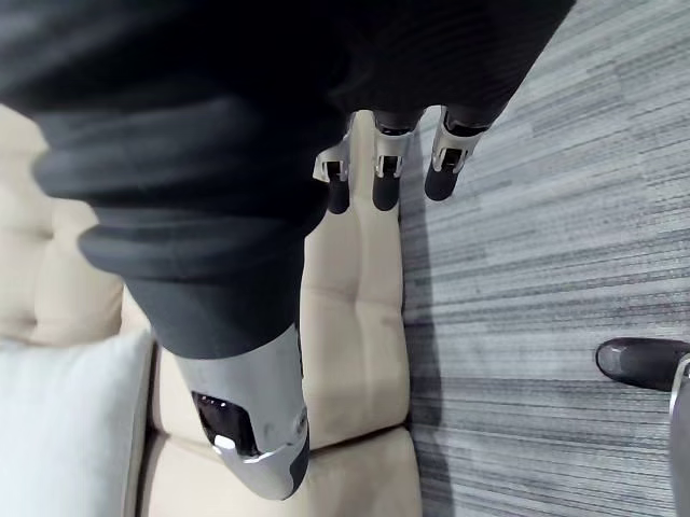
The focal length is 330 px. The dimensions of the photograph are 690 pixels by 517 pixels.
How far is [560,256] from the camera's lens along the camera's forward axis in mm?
583

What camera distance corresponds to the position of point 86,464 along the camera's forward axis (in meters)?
0.530

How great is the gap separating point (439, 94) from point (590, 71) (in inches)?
30.27

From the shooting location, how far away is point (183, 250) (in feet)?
0.203

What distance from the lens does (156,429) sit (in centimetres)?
52.7

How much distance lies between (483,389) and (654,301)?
0.300 m

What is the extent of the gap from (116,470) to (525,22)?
73.3cm

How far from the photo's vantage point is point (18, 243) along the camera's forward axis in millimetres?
810

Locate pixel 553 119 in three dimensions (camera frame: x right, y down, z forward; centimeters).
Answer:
(42.2, -29.6, 63.1)

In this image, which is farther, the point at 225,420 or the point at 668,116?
the point at 668,116

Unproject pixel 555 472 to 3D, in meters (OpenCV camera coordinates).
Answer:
(0.363, 0.332, 0.534)

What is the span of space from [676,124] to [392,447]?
28.76 inches

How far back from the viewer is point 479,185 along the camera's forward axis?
694 millimetres

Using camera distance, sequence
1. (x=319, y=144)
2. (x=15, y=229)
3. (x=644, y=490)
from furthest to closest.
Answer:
1. (x=15, y=229)
2. (x=644, y=490)
3. (x=319, y=144)

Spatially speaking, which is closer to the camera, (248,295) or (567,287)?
(248,295)

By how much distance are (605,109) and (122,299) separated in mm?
1081

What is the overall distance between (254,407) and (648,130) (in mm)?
757

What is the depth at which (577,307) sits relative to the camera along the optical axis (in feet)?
1.819

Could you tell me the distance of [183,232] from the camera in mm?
61

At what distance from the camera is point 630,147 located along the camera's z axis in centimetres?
54.8

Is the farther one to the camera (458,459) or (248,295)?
(458,459)

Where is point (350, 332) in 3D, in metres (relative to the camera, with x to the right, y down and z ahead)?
(0.027, 0.111, 0.591)

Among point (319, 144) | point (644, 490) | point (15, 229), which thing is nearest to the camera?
point (319, 144)
